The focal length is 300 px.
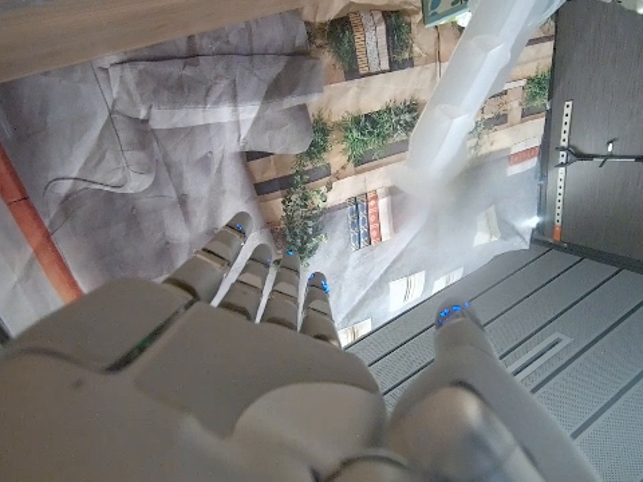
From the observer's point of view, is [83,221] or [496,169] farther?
[496,169]

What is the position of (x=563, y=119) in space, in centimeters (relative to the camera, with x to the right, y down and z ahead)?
(153.7, -71.2, 203.1)

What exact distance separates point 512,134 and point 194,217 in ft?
3.270

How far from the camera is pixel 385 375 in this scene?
1.717 meters

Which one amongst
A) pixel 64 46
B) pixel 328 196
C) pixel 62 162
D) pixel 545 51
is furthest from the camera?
pixel 545 51

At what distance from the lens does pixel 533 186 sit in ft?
3.823

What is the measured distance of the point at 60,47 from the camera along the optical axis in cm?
42.8

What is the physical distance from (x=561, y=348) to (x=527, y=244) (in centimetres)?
75.5

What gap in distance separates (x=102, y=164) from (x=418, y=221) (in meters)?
0.796

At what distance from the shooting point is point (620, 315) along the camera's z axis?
1688 millimetres

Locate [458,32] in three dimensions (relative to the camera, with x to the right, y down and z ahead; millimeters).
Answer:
(351, -495, 811)

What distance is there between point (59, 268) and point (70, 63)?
1.148ft

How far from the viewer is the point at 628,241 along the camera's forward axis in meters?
1.941

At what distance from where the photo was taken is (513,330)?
178.5 cm

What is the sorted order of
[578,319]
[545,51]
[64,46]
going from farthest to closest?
[578,319] > [545,51] > [64,46]

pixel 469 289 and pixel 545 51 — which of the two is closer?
pixel 545 51

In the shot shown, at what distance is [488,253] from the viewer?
1.096 meters

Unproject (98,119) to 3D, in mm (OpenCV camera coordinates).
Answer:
(-418, -209, 545)

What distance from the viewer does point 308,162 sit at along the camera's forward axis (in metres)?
0.717

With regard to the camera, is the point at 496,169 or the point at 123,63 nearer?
the point at 123,63

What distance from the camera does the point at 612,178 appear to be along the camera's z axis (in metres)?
1.909

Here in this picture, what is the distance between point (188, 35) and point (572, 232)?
8.600 ft

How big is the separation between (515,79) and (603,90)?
1364 mm
